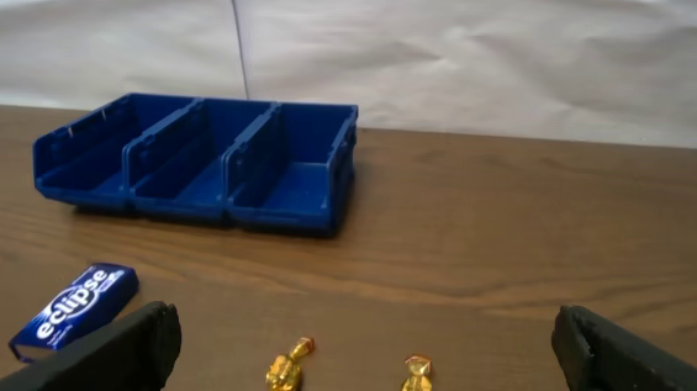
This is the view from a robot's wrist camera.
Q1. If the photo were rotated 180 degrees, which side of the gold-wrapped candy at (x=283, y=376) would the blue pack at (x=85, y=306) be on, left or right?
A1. Right

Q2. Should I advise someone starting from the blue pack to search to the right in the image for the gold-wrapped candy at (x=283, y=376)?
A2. Yes

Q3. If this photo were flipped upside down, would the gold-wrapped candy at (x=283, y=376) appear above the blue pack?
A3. Yes

